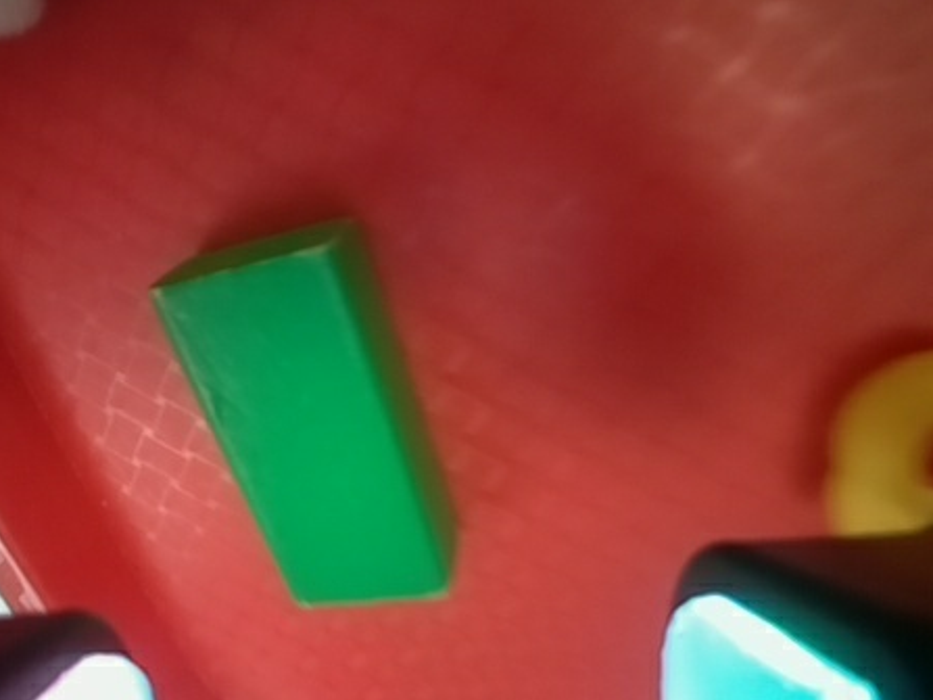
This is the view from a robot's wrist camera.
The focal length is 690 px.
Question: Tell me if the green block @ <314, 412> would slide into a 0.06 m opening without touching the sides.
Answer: yes

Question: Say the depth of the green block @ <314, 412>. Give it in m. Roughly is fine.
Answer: 0.10 m

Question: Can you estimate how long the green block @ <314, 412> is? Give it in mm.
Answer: 62 mm

